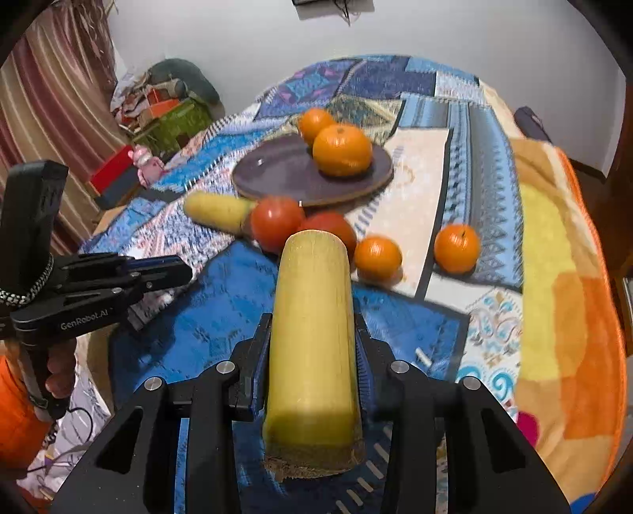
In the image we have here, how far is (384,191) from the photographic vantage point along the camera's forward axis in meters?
0.24

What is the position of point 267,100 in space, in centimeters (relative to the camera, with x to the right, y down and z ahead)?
(-10.8, -41.7, 52.6)

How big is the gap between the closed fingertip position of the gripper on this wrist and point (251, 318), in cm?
5.6

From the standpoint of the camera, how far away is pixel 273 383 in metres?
0.08

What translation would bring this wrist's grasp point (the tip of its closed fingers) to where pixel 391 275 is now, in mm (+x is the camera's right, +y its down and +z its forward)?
(55, -27, 32)

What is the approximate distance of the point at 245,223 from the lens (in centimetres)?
21.1

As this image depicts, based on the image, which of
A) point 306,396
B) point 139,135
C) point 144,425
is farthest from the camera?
point 139,135

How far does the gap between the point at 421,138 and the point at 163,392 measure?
1.211 ft

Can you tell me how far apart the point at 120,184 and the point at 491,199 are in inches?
48.36

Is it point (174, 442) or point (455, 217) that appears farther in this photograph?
point (455, 217)

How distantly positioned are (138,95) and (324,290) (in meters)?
2.04

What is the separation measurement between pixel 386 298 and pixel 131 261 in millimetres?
198

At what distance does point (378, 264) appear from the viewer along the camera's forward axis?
0.521 ft

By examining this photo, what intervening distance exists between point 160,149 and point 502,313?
70.87 inches

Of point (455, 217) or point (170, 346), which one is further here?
point (455, 217)

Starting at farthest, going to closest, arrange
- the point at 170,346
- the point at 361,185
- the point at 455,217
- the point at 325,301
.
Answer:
the point at 361,185, the point at 455,217, the point at 170,346, the point at 325,301

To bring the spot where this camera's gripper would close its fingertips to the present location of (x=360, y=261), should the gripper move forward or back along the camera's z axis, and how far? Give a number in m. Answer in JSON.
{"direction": "forward", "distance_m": 0.036}

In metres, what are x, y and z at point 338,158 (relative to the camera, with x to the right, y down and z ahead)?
(0.031, -0.110, 0.242)

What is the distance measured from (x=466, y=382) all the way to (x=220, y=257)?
204mm

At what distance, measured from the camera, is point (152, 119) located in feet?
3.51

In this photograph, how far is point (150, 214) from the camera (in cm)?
30.7

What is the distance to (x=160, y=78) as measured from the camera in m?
1.08

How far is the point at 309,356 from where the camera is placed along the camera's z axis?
82mm

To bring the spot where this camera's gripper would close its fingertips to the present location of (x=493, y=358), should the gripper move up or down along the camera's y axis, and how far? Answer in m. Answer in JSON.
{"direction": "down", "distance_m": 0.024}

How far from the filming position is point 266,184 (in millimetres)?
277

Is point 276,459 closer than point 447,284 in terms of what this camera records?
Yes

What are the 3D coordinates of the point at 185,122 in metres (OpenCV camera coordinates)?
(-0.812, -0.914, 1.265)
